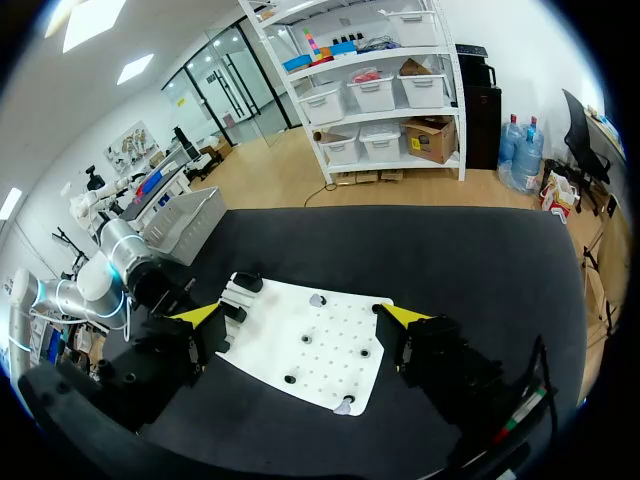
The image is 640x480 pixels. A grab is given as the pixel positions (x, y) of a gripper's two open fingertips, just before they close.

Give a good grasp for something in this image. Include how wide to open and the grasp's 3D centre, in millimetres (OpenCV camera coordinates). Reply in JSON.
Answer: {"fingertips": [[301, 305], [336, 297]], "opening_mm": 52, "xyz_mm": [15, 96, 286]}

